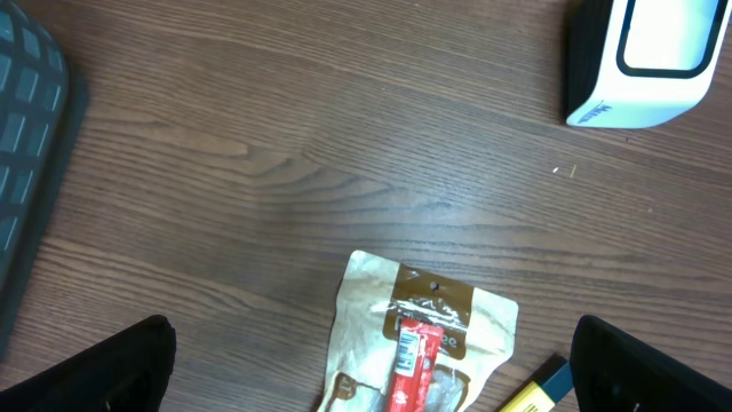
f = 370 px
Q1. how much to move the arm left or right and up or down so it lines up with the highlighter
(A) left 5.9 inches / up 8.1 inches
(B) left 5.9 inches / down 8.1 inches
(C) right 5.9 inches / up 8.1 inches
(D) right 5.9 inches / down 8.1 inches
A1. D

Q2. Tell me the along-axis distance from the gripper's tips to the beige pouch.
(A) 4.6 inches
(B) 2.9 inches
(C) 7.1 inches
(D) 1.9 inches
A2. C

Q3. How much approach distance remains between the fingertips and the highlighter?
(A) 4.0 inches
(B) 5.6 inches
A3. B

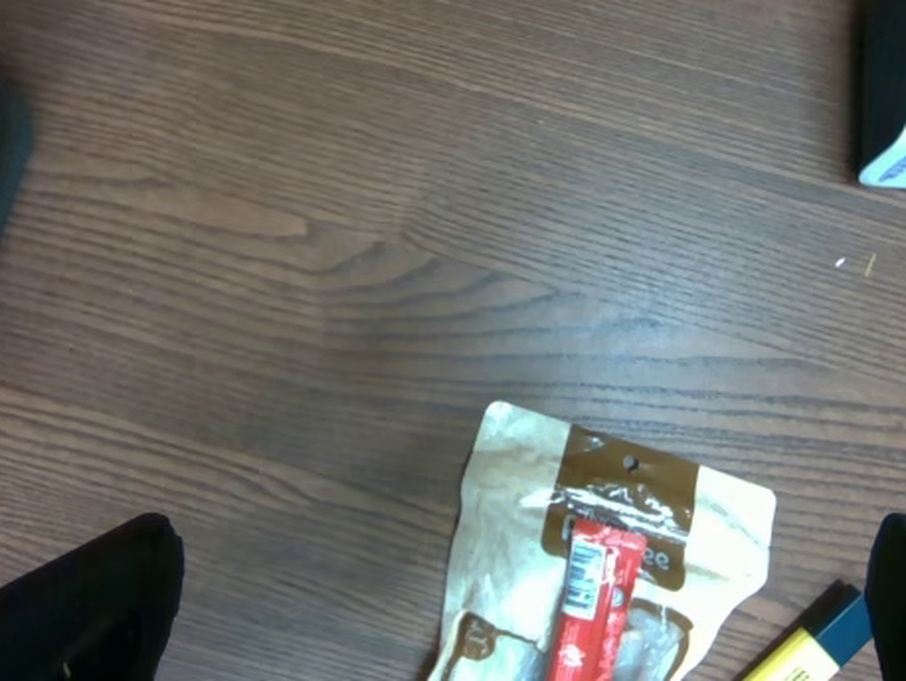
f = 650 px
Q4. how much to move the arm left or right and up or down so it lines up with the highlighter
(A) left 5.9 inches / down 8.1 inches
(B) right 5.9 inches / down 8.1 inches
(C) right 5.9 inches / up 8.1 inches
(D) left 5.9 inches / up 8.1 inches
A4. B

Q5. Tell me the along-axis distance from the gripper's tips to the snack bag seen at 554,474.
(A) 3.9 inches
(B) 7.1 inches
A5. B

Q6. How much approach distance remains between the fingertips and the highlighter?
(A) 5.6 inches
(B) 4.0 inches
A6. A

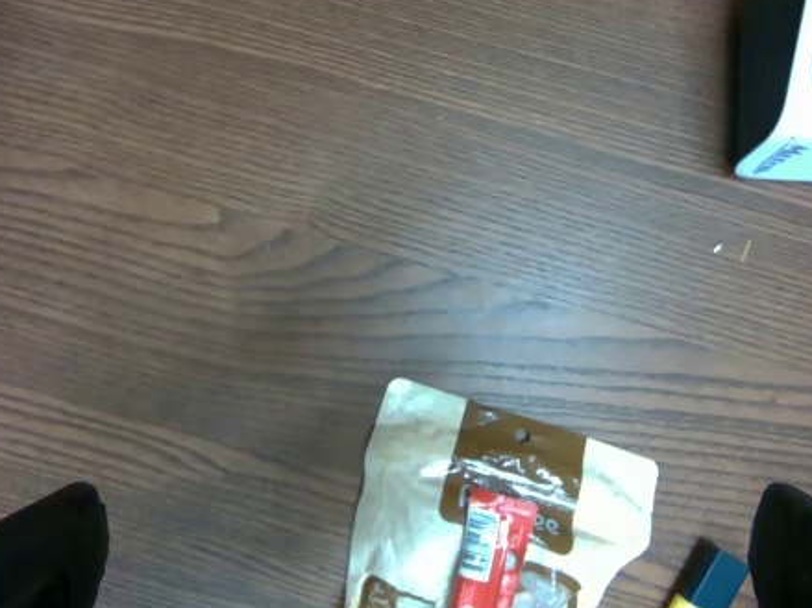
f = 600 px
Q7. Tell me the along-axis distance from the gripper's tips to the packet seen at 452,446.
(A) 16.0 inches
(B) 7.4 inches
A7. B

